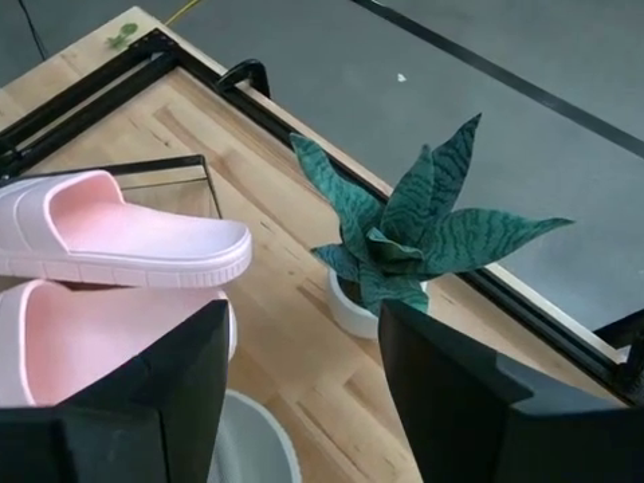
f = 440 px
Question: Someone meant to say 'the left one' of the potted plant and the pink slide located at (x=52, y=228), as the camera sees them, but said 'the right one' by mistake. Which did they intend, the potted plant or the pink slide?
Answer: the pink slide

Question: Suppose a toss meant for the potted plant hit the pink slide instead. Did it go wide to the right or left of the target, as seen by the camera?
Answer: left

